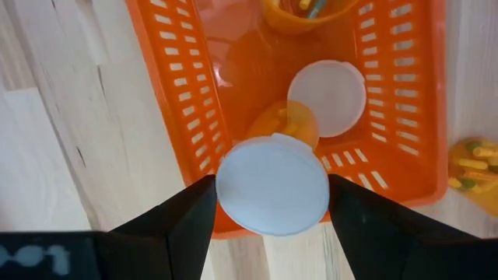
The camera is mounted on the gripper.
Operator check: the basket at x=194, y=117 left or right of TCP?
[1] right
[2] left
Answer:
2
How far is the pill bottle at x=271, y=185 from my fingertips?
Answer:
1.9 cm.
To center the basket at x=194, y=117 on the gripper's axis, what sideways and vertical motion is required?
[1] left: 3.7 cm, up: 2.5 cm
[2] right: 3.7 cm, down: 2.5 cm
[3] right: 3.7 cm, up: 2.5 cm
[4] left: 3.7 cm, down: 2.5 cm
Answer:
1
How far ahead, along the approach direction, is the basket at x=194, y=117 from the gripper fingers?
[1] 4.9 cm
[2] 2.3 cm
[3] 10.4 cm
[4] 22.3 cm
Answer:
2
